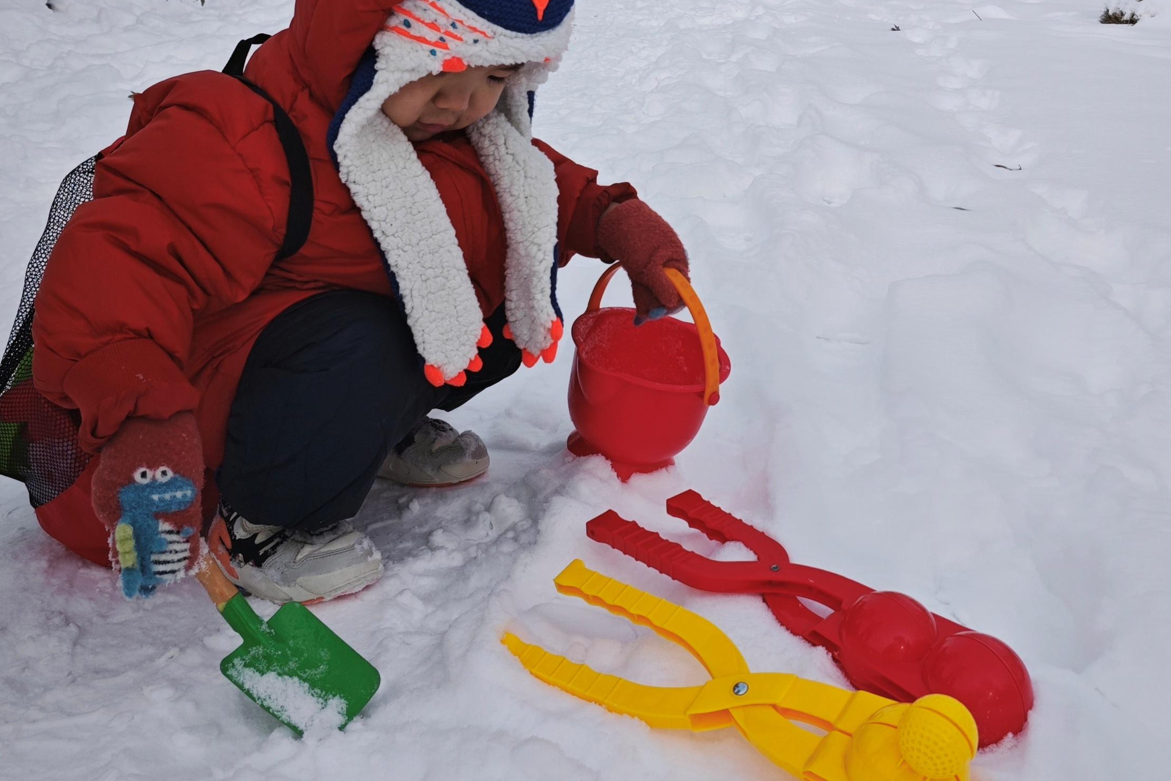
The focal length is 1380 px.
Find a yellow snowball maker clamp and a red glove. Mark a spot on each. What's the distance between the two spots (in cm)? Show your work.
Yellow snowball maker clamp: at (774, 713), depth: about 84.2 cm
Red glove: at (150, 498), depth: about 84.1 cm
Offset across the image: about 40.3 cm
Depth offset = 84.2 - 84.1 = 0.1 cm
Distance = sqrt(offset across the image^2 + depth offset^2) = sqrt(40.3^2 + 0.1^2) = 40.3 cm
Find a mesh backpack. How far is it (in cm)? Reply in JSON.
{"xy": [16, 393], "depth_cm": 96.8}
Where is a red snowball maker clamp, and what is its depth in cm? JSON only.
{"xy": [846, 624], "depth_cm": 92.5}
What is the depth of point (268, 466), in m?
0.972
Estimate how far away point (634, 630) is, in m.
0.979
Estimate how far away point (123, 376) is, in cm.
85.5
